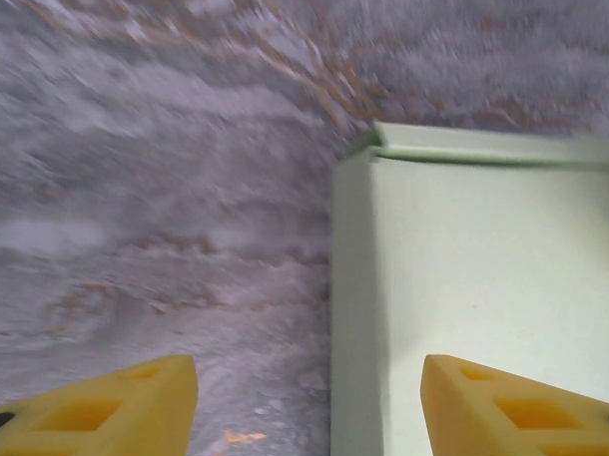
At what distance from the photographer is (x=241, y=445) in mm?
138

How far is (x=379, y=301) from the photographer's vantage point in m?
0.111

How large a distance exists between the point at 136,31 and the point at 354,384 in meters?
0.139

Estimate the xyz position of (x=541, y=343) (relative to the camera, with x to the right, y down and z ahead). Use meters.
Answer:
(0.075, 0.037, 0.122)

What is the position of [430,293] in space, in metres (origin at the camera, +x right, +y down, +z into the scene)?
(0.037, 0.019, 0.114)

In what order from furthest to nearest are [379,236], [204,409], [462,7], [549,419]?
[462,7] > [204,409] > [379,236] > [549,419]

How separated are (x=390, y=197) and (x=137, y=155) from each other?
0.084 meters

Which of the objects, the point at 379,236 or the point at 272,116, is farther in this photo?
the point at 272,116

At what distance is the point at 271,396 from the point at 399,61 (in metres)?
0.142

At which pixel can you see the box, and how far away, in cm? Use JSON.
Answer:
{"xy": [478, 269], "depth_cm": 11.9}

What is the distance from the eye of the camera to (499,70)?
179mm

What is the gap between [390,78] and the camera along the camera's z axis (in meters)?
0.161

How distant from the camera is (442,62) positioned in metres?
0.170

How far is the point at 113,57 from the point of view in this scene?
130 millimetres

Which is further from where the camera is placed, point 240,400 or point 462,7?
point 462,7

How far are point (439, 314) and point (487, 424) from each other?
0.055 m

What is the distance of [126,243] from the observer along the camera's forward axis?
129 millimetres

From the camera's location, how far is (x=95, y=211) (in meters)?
0.127
